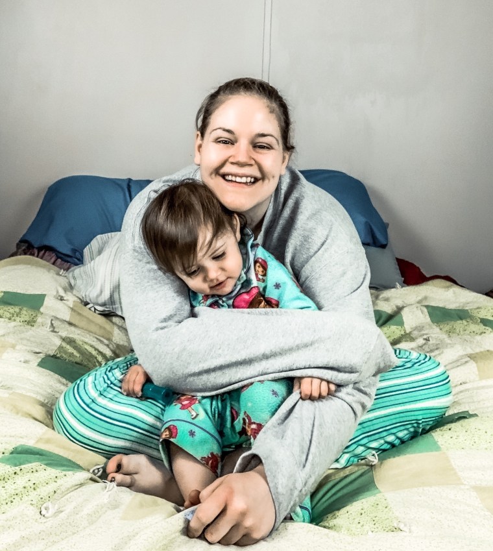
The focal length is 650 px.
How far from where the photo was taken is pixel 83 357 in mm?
1626

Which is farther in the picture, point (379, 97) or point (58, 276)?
point (379, 97)

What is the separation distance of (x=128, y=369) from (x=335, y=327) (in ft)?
1.54

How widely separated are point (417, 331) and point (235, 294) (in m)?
0.75

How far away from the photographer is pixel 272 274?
1366 mm

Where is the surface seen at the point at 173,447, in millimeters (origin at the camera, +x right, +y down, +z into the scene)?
(-129, 303, 1151)

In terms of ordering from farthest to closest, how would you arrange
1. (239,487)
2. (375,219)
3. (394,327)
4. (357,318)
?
(375,219) → (394,327) → (357,318) → (239,487)

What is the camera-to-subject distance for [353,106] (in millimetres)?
2730

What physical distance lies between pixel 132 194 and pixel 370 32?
1.18 metres

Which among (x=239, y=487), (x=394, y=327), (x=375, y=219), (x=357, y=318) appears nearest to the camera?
(x=239, y=487)

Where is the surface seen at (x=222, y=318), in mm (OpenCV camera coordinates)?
(-45, 82, 1233)

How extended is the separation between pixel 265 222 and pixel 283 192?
0.10 m

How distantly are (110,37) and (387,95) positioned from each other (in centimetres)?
115

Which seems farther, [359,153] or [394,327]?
[359,153]

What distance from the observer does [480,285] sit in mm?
3012

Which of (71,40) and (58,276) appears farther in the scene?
(71,40)

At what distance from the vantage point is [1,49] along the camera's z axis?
2523mm

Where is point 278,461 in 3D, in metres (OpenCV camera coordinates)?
(0.05, 0.29, 1.01)

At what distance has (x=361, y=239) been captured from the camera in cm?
240

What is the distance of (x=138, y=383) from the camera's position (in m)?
1.30

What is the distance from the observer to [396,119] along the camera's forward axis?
276 centimetres

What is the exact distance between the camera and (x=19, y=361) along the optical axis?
1.47 metres

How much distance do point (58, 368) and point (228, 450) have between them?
50cm
